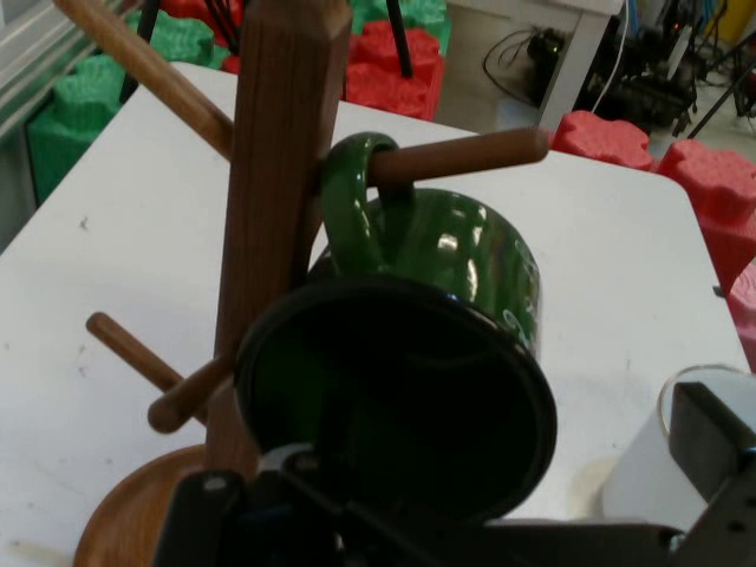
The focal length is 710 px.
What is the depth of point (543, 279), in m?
0.63
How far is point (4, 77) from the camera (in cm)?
71.9
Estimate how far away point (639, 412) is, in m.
0.53
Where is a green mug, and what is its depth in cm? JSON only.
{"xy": [395, 363], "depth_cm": 25.8}
